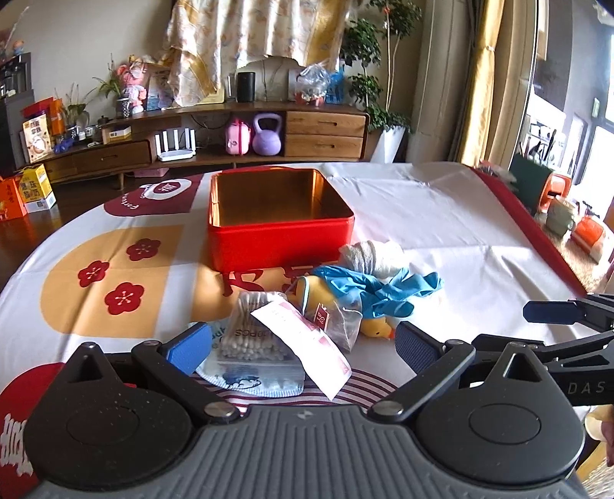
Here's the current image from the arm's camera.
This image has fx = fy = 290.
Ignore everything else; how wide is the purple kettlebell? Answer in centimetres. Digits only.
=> 14.7
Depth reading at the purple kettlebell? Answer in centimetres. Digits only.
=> 162.8
